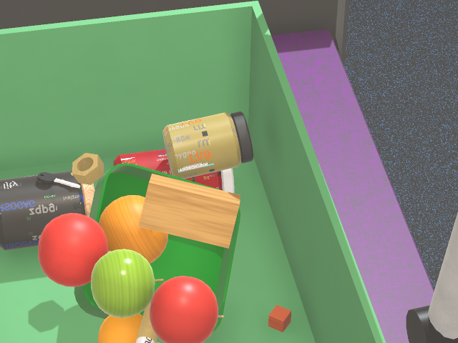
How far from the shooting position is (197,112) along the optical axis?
2186mm

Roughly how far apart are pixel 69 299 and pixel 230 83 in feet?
1.17

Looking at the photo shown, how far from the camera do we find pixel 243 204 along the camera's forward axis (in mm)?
2143

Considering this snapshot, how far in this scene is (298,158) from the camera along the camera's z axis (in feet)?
6.33

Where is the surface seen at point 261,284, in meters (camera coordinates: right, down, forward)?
(0.039, 0.135, 2.039)

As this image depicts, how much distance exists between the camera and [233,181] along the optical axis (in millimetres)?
2094

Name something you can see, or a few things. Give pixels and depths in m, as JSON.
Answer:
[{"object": "nut", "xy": [86, 163], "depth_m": 1.980}]

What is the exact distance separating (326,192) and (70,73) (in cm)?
42.3

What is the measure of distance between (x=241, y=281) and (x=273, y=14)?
0.49m

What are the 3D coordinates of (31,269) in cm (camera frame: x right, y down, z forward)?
(-23.8, 11.8, 205.0)

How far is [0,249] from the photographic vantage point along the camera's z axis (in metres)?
2.08

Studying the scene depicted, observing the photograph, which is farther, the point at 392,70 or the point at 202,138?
the point at 392,70

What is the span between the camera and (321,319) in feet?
6.29

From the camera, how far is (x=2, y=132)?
2.14 metres

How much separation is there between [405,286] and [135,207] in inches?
14.22

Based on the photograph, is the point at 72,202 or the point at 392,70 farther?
the point at 392,70

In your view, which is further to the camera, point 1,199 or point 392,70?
point 392,70

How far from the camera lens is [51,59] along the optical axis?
2.08 metres
